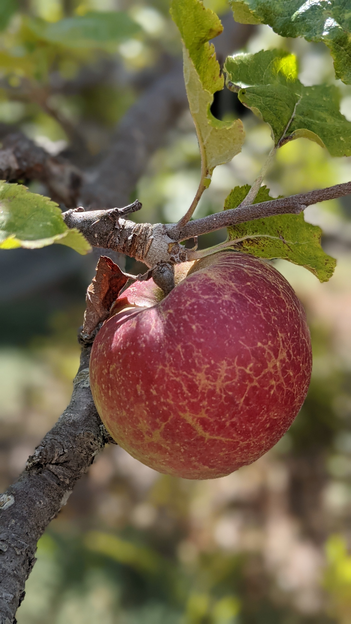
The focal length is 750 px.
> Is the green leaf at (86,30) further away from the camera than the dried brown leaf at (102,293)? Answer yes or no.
Yes.
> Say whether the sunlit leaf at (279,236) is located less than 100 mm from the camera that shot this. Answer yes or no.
No.
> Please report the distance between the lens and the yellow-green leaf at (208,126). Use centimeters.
Roughly 22 cm from the viewpoint.
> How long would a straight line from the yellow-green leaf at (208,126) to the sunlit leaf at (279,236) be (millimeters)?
About 48 mm apart.
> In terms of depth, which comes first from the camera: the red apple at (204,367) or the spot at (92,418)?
The red apple at (204,367) is in front.
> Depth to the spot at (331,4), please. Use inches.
9 in from the camera.
